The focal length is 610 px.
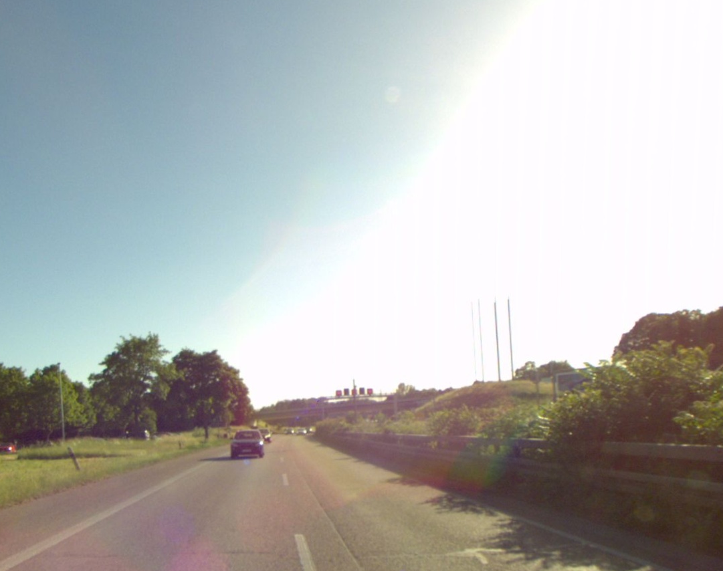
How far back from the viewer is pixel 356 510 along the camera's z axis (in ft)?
36.7

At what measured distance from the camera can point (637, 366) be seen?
1209 cm

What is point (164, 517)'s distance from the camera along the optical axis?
10.6 metres

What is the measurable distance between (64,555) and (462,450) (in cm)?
1315

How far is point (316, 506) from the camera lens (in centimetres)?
1182

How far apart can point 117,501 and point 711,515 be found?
1177cm

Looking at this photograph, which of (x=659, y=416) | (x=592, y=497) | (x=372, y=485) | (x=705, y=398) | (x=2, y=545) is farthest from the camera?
(x=372, y=485)

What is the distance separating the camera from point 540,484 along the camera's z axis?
1104 centimetres

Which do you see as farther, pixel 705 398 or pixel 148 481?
pixel 148 481

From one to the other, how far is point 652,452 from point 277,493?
28.9 ft

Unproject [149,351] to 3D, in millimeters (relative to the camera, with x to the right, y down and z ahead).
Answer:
(-25551, 7546, 70443)

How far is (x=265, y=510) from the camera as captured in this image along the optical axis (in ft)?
37.7

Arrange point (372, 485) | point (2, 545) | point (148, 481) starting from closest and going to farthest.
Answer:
point (2, 545) < point (372, 485) < point (148, 481)

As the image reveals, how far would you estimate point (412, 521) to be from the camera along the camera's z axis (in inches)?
387

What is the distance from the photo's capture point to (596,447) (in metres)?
10.2

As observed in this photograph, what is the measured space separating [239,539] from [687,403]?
7.36 metres

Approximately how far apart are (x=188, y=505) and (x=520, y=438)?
8078 mm

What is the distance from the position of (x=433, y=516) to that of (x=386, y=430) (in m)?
18.6

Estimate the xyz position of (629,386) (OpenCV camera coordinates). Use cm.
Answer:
(505, 201, 1235)

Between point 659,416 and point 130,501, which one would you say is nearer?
point 659,416

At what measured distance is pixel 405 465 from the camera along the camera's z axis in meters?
22.5

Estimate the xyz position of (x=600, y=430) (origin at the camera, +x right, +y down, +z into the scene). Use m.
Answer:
(3.95, 2.48, 10.56)

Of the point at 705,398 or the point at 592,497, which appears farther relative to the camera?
the point at 705,398
